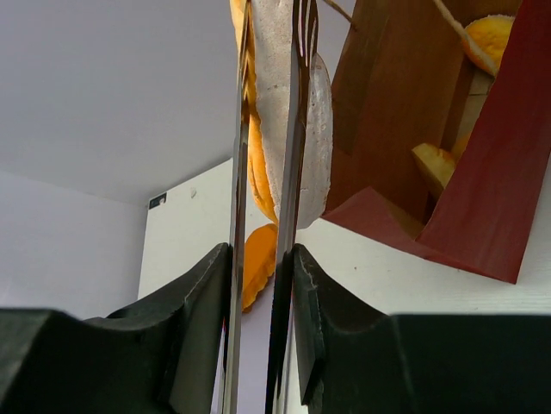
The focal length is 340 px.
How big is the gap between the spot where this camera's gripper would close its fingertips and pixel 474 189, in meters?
0.188

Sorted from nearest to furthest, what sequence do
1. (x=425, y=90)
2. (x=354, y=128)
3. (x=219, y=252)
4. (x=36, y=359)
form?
(x=36, y=359) < (x=219, y=252) < (x=354, y=128) < (x=425, y=90)

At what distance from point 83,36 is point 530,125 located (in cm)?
59.1

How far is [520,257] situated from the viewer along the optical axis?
389mm

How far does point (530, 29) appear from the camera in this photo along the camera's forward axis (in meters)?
0.226

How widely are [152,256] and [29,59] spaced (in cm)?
61.5

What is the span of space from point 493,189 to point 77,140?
32.70 inches

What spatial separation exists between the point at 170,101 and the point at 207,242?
1.156 feet

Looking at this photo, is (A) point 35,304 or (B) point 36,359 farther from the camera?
(A) point 35,304

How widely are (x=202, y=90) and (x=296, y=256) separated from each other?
0.580 metres

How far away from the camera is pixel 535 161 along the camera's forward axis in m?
0.345

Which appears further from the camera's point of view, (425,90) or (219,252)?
(425,90)

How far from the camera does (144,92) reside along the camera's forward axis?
2.071 feet

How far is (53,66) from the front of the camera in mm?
565

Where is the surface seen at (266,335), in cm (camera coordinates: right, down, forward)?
(-1.8, 23.3, 64.0)

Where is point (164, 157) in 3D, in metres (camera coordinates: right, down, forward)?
(-0.287, -0.140, 0.865)

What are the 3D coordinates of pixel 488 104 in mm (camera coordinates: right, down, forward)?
(141, -71, 222)

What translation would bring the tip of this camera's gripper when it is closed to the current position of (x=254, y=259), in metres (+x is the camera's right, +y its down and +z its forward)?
(-0.034, 0.072, 0.490)

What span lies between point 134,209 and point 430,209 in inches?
38.94

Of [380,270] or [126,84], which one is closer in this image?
[380,270]

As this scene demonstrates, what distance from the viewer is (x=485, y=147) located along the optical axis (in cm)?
24.2

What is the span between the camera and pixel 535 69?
254mm

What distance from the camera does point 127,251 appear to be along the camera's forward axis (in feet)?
3.588

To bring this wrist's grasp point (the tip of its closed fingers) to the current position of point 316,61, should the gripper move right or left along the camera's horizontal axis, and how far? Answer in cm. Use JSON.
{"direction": "right", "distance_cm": 2.4}

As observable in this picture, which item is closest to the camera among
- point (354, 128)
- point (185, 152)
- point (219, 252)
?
point (219, 252)

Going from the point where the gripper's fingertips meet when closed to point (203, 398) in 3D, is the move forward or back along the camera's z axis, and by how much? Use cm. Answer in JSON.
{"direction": "back", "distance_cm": 6.0}

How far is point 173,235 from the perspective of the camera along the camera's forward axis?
96.9 cm
